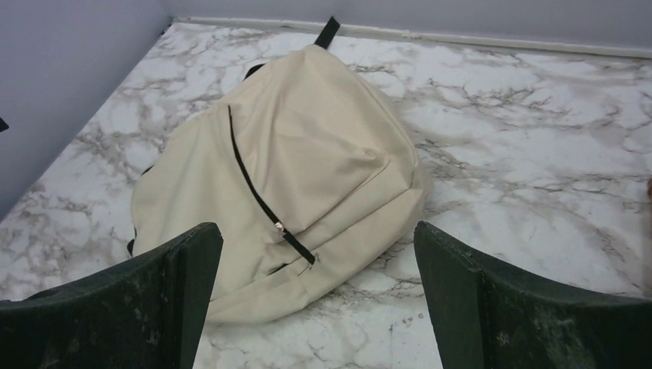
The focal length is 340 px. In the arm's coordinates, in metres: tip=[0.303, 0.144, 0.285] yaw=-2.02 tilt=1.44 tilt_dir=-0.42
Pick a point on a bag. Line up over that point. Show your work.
Bag: pixel (291, 165)
Spot straight below the gripper: (378, 329)
Error right in the image: about -0.083 m
Error up in the image: about 0.177 m
Image right, in the arm's axes = (cos(yaw), sin(yaw)) = (cos(-2.02), sin(-2.02)) = (-0.434, -0.901)
Image up, in the arm's axes = (-sin(yaw), cos(yaw)) = (0.901, -0.434)
Move = error right * image right + error up * image up = -0.083 * (-0.434, -0.901) + 0.177 * (0.901, -0.434) = (0.195, -0.002) m
Goal = tip + move = (0.303, 0.144) + (0.195, -0.002) = (0.498, 0.142) m
Length of the move = sqrt(0.195^2 + (-0.002)^2) = 0.195 m
Lined up to begin with (within 0.02 m)? 0.195 >= 0.02, so no
